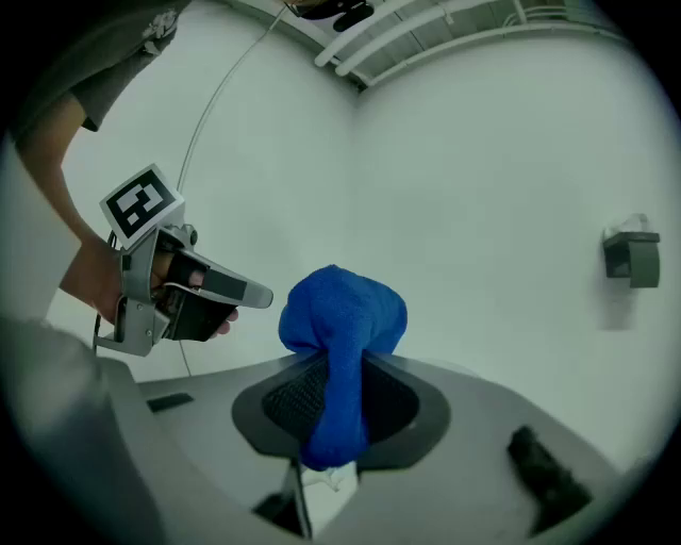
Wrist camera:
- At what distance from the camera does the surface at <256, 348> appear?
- Its depth is about 56.4 centimetres.
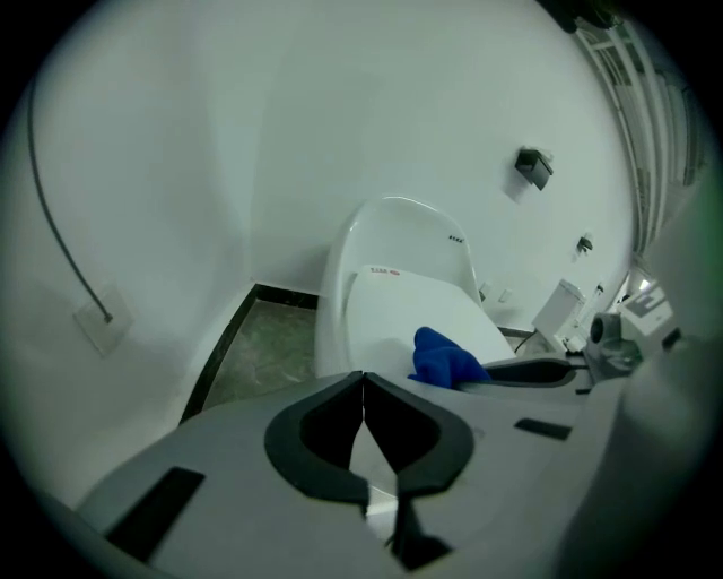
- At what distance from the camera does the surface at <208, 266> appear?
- Its depth is about 40.8 centimetres.
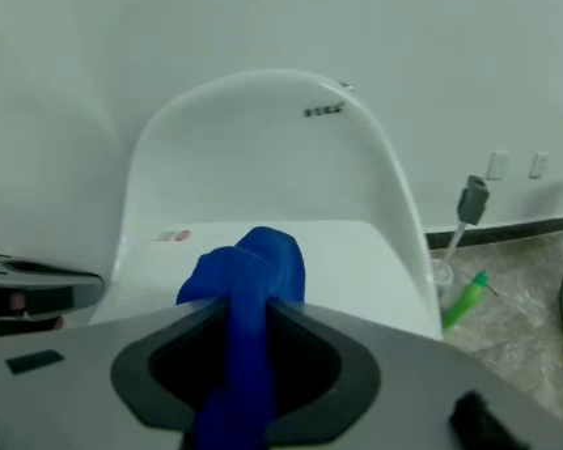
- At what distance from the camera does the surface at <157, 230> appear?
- Its depth is about 26.5 centimetres.
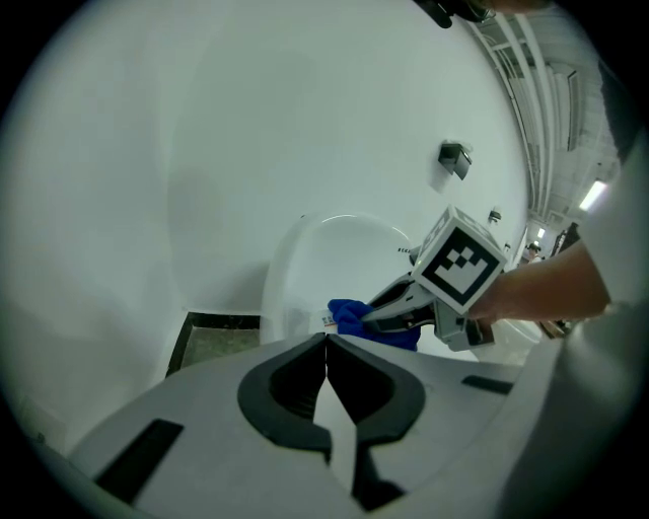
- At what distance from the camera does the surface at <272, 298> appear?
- Its depth is about 22.6 centimetres.
